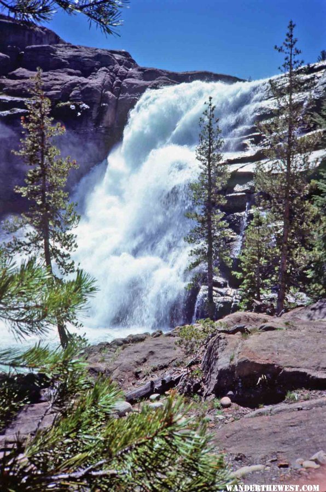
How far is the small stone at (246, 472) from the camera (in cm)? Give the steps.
Opposite edges: (233, 476), (263, 464)
Real size ≈ 37.5 cm
Size in the image = √((263 - 233)² + (476 - 464)²) = 32 px
Focal length ≈ 330 px
Distance = focal length · real size / size in the image = 330 · 37.5 / 32 = 386.7 cm
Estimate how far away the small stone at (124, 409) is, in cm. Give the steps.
Opposite edges: (113, 409), (132, 409)
Real size ≈ 37.0 cm
Size in the image = 132 - 113 = 19 px
Distance = focal length · real size / size in the image = 330 · 37.0 / 19 = 642.6 cm
